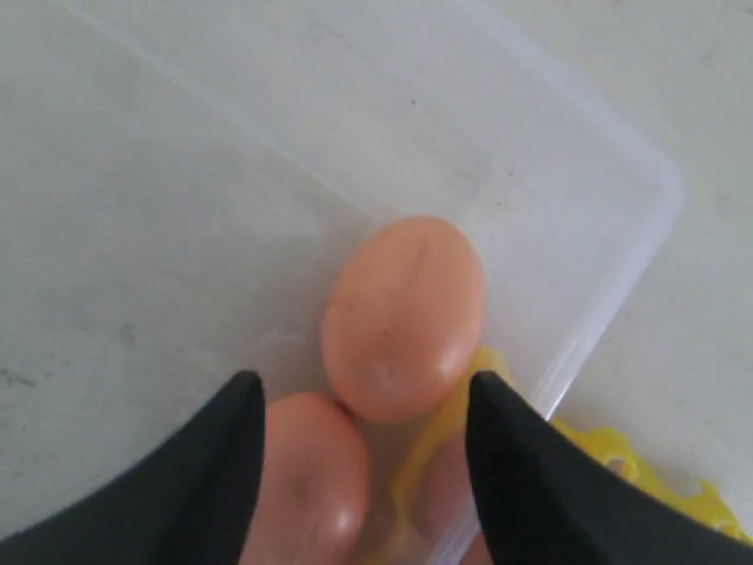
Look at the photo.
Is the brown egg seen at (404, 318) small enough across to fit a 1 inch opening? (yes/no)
No.
